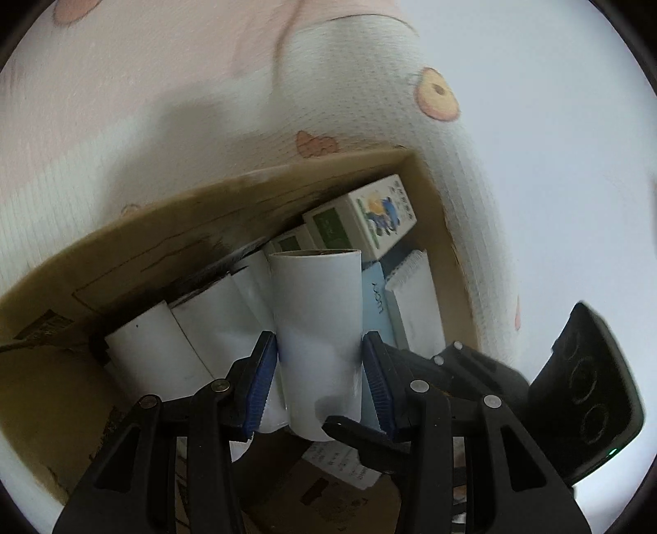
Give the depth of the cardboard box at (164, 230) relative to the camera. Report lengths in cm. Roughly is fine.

7 centimeters, roughly.

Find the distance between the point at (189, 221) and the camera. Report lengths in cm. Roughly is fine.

Roughly 8 centimeters.

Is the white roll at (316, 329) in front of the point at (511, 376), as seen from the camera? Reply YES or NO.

YES

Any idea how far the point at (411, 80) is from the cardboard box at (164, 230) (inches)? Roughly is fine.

I get 9 inches.

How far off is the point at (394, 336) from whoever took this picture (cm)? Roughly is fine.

I'd say 20 centimeters.

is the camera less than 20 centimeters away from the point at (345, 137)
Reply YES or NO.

NO

